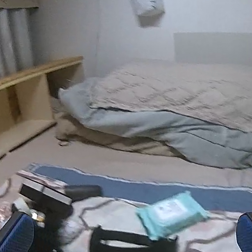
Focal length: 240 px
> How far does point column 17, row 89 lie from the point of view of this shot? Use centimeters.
123.9 cm.
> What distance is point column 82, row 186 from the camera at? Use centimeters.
64.4 cm.
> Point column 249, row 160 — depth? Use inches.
27.0 in.
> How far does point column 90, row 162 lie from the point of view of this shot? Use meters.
0.850 m.
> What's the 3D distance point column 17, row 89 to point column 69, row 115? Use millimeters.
466 mm.
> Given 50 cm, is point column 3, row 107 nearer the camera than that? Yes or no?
No.
